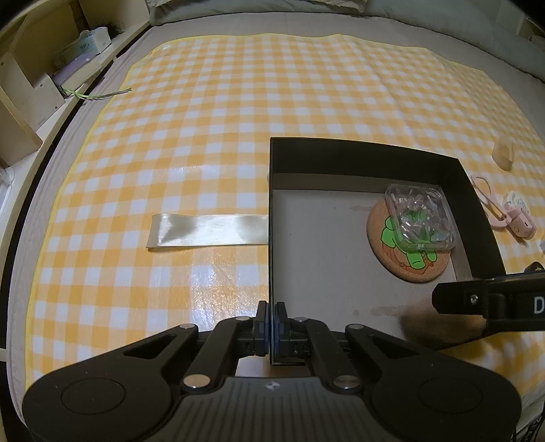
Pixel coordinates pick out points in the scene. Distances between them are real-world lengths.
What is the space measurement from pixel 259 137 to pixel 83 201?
0.759 feet

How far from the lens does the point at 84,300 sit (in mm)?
193

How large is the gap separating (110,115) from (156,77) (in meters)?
0.125

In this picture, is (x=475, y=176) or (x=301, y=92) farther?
(x=301, y=92)

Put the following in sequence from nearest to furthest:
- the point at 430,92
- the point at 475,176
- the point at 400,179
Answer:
the point at 400,179
the point at 475,176
the point at 430,92

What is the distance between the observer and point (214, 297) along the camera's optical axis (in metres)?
0.204

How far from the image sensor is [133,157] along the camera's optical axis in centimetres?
27.1

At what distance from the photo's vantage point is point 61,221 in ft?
0.751

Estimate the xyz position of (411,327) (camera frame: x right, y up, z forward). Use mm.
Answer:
(123, -70, 191)

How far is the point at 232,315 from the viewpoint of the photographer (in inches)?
7.78

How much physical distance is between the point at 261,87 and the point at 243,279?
310mm

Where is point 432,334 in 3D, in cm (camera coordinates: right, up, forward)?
(14.4, -7.8, 18.7)

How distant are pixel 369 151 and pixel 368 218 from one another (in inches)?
2.60

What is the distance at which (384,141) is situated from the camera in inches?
11.55

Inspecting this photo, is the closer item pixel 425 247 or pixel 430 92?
pixel 425 247

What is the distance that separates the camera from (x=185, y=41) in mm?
421

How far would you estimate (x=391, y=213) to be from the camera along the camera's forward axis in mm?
228

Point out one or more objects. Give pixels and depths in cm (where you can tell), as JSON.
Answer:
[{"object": "square wooden block", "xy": [429, 328], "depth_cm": 19.0}, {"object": "clear plastic case", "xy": [420, 217]}, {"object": "cork coaster", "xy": [419, 272], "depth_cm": 20.5}, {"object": "black box", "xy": [340, 159], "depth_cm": 21.7}, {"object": "pale ribbon strip", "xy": [207, 231], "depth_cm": 22.7}]
